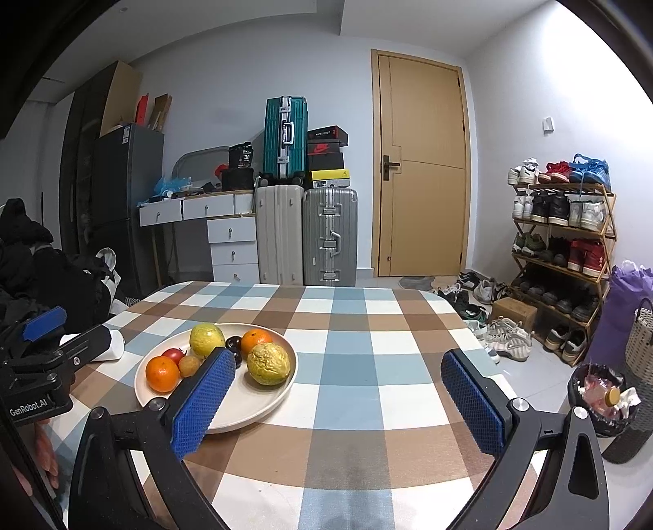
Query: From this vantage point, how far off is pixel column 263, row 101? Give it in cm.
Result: 166.8 cm
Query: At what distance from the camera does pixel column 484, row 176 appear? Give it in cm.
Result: 186.0 cm
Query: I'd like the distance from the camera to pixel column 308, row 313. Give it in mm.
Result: 447 mm
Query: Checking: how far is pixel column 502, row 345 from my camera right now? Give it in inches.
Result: 38.8 in
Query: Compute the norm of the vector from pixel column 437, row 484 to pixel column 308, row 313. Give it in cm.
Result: 35.2 cm
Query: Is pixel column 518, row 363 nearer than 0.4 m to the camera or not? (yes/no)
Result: no
